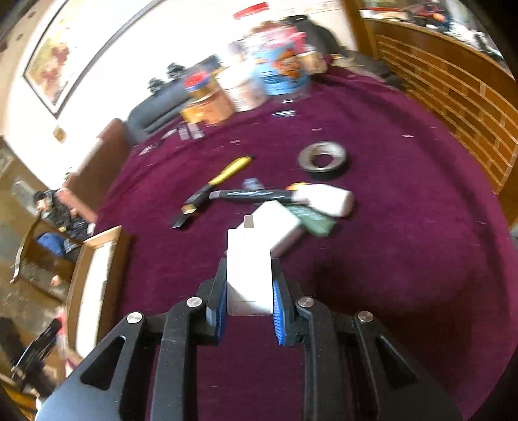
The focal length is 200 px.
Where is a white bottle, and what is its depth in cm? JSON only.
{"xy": [327, 199], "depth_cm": 18.1}
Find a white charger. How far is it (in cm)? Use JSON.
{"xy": [248, 268], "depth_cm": 10.0}
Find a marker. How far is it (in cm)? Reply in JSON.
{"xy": [255, 195], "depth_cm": 23.2}
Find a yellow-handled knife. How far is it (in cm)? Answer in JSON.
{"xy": [210, 186], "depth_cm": 30.3}
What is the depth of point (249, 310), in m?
0.091
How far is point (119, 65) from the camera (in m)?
1.056
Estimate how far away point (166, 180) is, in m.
0.401
